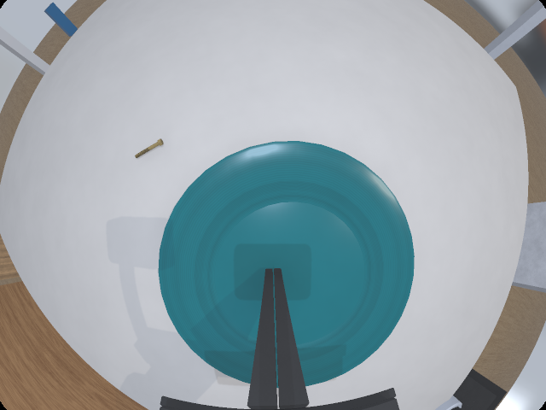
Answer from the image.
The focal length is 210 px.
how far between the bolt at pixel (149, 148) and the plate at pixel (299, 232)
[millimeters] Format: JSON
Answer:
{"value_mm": 159}
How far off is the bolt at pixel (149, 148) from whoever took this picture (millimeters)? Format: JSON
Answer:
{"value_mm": 172}
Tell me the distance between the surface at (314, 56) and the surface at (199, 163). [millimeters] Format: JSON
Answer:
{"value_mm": 167}
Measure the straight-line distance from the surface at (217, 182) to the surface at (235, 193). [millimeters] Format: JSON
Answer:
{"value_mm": 17}
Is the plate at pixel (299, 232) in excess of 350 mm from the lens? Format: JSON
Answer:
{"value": false}
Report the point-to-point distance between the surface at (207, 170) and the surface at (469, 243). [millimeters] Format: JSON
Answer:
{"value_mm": 301}
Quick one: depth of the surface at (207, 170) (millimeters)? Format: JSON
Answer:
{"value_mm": 160}
